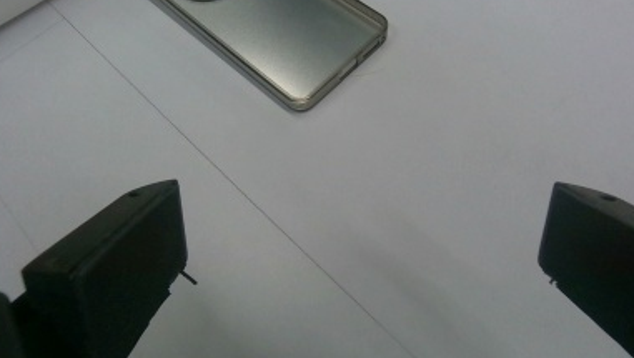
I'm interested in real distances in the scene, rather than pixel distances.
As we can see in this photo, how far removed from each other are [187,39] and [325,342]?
0.195 meters

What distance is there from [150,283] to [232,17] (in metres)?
0.202

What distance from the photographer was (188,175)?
0.193 m

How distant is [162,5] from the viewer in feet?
0.796

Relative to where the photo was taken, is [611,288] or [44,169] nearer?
[611,288]

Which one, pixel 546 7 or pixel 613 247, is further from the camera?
pixel 546 7

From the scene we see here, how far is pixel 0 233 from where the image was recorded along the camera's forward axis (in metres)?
0.190

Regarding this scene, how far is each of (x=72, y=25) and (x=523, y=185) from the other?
293 millimetres

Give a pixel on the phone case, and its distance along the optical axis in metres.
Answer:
[265, 32], 0.226 metres

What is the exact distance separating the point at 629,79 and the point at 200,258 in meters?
0.244

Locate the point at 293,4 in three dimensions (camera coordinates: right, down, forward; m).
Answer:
(-0.015, -0.113, 0.232)

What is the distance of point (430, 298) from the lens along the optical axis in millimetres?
158

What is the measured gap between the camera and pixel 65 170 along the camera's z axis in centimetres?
20.1

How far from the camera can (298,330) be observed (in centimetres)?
15.8

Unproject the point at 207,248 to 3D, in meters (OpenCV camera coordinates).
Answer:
(-0.053, 0.034, 0.177)

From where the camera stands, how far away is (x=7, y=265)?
0.601 feet

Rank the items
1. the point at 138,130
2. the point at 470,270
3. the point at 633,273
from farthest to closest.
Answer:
the point at 138,130
the point at 470,270
the point at 633,273

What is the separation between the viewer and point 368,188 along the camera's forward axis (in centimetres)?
18.0
